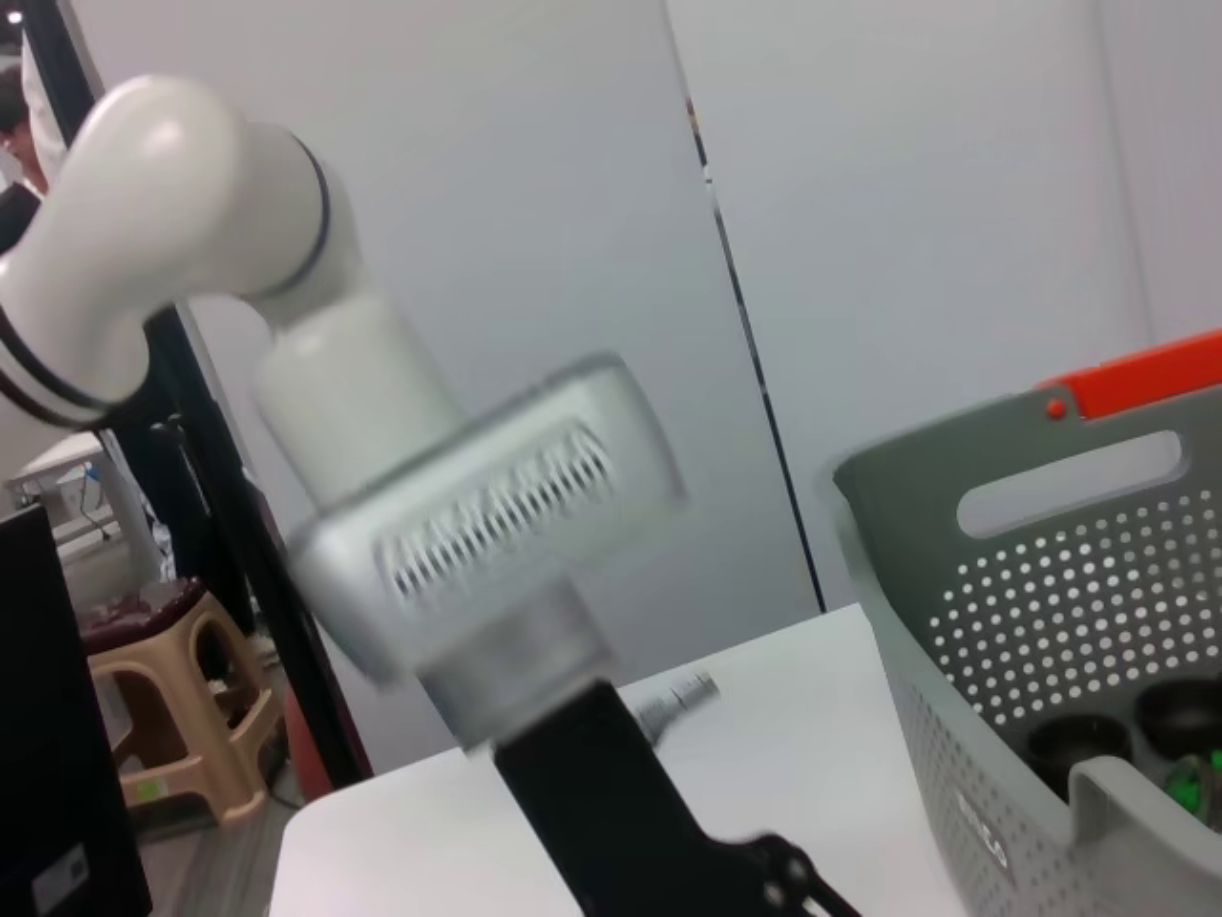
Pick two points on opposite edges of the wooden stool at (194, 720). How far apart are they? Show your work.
Actual span ≈ 55.2 cm
Endpoints: (158, 583), (221, 823)
Span in the image = √((221 − 158)² + (823 − 583)²) = 248 px
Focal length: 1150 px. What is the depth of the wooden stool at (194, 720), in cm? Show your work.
Distance = focal length × actual span ÷ span in the image = 1150 × 55.2 ÷ 248 = 256.0 cm
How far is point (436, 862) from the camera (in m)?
0.690
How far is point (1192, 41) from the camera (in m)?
0.714
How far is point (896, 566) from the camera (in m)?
0.558
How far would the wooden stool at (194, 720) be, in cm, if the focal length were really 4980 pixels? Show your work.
Distance = focal length × actual span ÷ span in the image = 4980 × 55.2 ÷ 248 = 1108.5 cm
